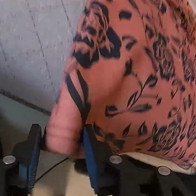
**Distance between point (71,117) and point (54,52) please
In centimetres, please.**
About 6.2 cm.

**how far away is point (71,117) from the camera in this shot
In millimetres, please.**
About 118 mm.

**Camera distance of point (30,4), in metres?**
About 0.120 m.

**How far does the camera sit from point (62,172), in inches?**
About 21.6 in.

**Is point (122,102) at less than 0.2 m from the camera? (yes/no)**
Yes.

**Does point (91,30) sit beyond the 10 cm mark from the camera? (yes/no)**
Yes.

